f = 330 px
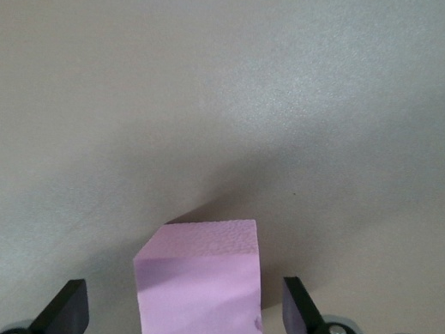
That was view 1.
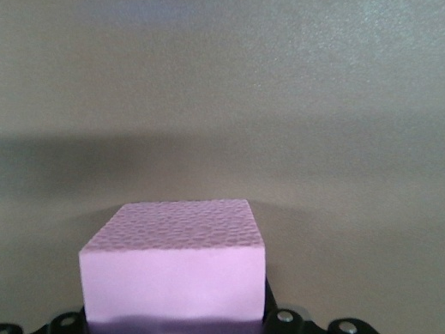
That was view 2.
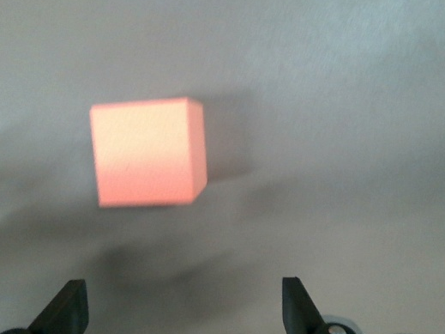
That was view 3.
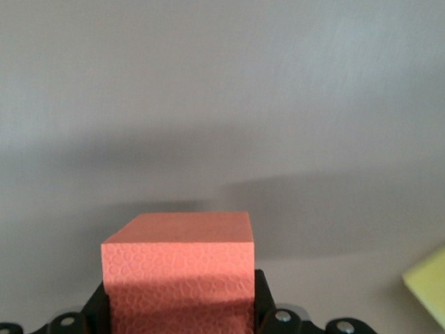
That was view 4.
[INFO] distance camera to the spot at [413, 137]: 24.1 cm
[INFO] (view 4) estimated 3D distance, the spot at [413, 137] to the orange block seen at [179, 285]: 20.3 cm
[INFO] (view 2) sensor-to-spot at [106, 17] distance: 14.0 cm
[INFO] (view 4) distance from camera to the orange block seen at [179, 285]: 12.3 cm
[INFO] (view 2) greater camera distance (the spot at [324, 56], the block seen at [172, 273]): the spot at [324, 56]
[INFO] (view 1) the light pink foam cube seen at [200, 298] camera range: 15.0 cm
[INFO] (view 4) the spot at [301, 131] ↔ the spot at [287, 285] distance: 12.0 cm
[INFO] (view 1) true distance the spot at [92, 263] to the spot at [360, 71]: 20.8 cm
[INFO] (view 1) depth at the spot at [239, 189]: 20.8 cm
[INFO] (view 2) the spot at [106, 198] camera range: 15.6 cm
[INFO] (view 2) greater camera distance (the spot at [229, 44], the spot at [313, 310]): the spot at [313, 310]
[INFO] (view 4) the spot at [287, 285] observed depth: 26.2 cm
